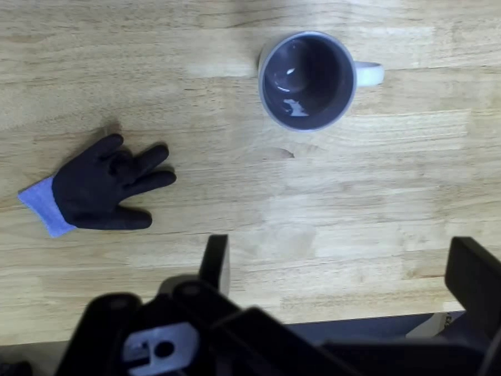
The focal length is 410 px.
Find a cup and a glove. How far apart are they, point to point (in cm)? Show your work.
Cup: at (310, 74), depth: about 45.6 cm
Glove: at (75, 199), depth: about 49.8 cm
Offset in the image plane: about 31.4 cm
Depth offset = 49.8 - 45.6 = 4.2 cm
Straight-line distance = sqrt(offset in the image plane^2 + depth offset^2) = sqrt(31.4^2 + 4.2^2) = 31.7 cm
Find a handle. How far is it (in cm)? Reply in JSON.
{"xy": [369, 70], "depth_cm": 36.9}
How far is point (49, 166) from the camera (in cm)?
49.6
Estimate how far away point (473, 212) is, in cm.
56.7
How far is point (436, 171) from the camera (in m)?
0.534
